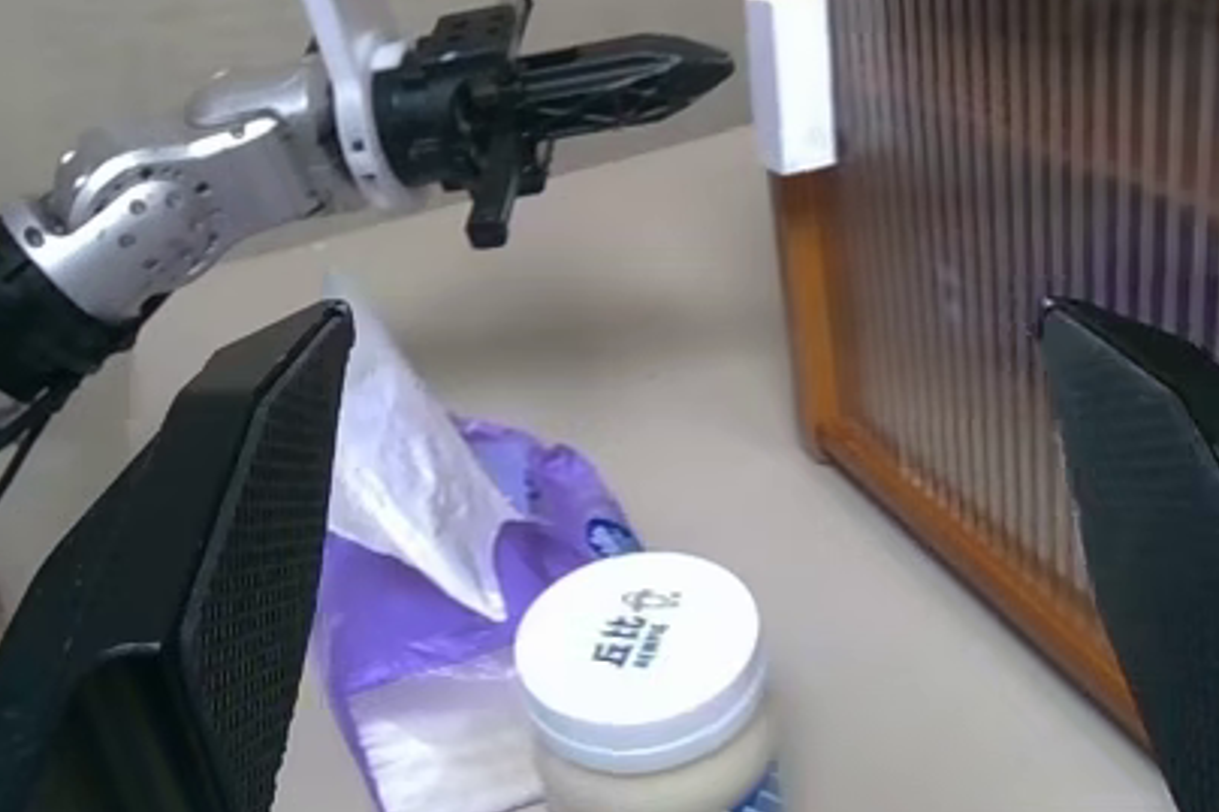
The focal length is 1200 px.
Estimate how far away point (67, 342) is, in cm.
38.5
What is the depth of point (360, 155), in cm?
38.1
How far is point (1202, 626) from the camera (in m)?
0.079
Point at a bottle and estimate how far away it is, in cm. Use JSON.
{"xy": [644, 665], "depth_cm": 26.1}
